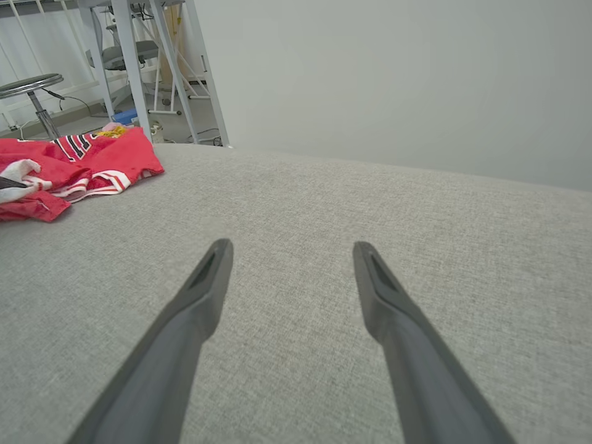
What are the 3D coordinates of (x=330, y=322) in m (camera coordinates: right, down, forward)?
(0.018, 0.052, 0.158)

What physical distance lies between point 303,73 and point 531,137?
38.2 centimetres

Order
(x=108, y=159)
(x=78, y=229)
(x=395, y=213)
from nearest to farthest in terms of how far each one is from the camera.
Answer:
1. (x=395, y=213)
2. (x=78, y=229)
3. (x=108, y=159)

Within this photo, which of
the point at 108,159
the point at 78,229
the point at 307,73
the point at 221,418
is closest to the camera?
the point at 221,418

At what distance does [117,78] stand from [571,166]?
338.0 cm

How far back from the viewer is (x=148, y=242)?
0.239m

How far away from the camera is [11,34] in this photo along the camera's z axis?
7.174ft

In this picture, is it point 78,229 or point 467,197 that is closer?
point 467,197

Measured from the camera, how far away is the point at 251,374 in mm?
140

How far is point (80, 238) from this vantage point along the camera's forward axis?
259 millimetres

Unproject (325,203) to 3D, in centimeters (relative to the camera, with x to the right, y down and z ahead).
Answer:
(2.4, -1.5, 25.5)

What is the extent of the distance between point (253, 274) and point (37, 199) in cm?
25.5

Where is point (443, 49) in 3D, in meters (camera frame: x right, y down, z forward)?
(0.211, -0.247, 0.433)

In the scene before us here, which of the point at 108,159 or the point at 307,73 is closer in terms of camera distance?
the point at 108,159

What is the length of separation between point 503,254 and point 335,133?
0.460m

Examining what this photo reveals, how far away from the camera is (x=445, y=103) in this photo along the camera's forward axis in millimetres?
468

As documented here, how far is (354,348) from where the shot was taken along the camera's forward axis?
0.144 metres

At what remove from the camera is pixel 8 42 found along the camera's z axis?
2180mm

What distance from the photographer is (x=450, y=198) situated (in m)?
0.246

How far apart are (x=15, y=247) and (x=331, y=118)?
51.3 centimetres

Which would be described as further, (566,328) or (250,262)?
(250,262)

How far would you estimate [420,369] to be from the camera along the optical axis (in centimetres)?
6.5

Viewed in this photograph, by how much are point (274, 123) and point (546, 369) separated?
631 millimetres
